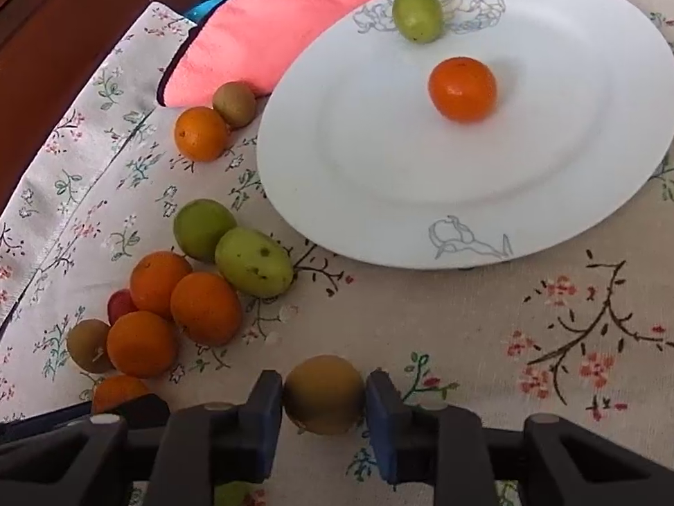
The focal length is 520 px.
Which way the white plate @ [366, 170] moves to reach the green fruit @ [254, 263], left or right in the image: left.
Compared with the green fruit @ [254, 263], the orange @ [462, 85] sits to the right in the photo.
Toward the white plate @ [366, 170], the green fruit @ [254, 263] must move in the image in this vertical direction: up.
